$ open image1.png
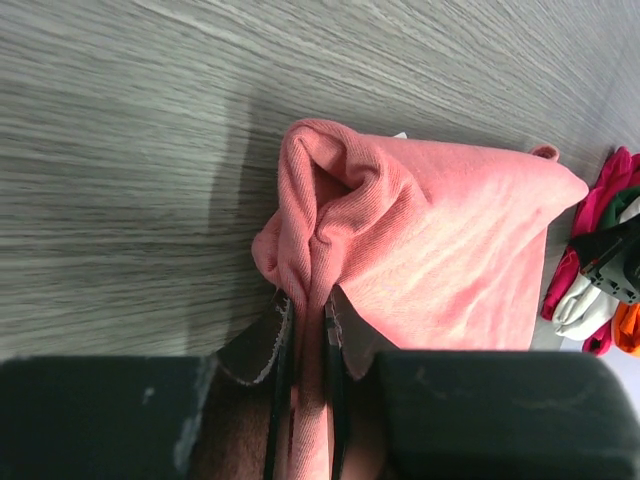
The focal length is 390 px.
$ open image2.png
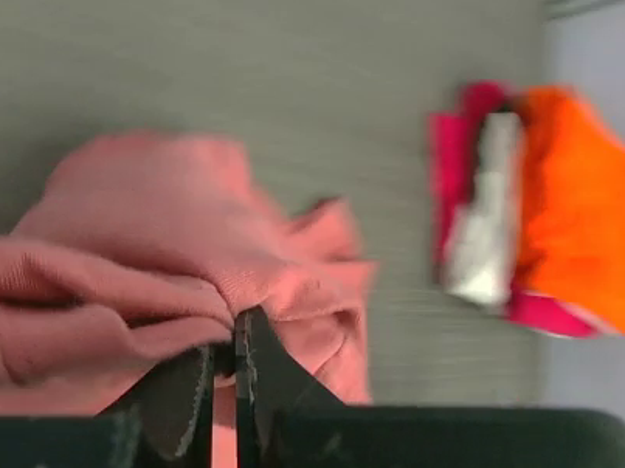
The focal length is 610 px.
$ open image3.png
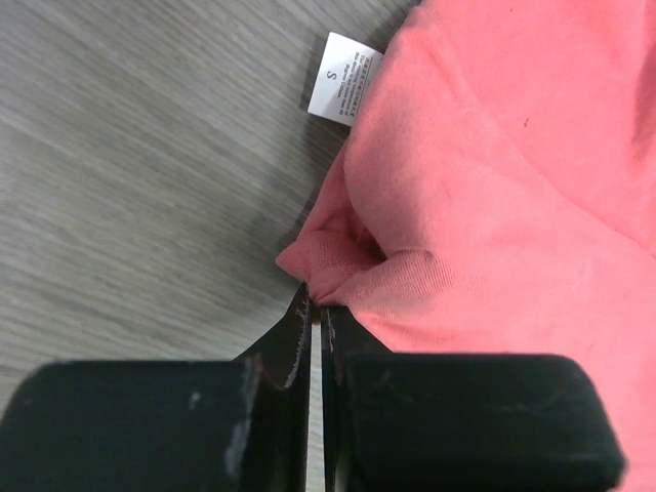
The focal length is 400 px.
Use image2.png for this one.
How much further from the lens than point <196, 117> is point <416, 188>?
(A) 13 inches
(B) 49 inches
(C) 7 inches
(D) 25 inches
(C) 7 inches
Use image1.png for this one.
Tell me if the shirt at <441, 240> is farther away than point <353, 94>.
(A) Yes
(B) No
(A) Yes
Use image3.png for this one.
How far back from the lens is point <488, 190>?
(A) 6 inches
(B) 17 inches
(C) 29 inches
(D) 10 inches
(A) 6 inches
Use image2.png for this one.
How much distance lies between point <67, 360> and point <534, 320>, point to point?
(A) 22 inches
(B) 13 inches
(A) 22 inches
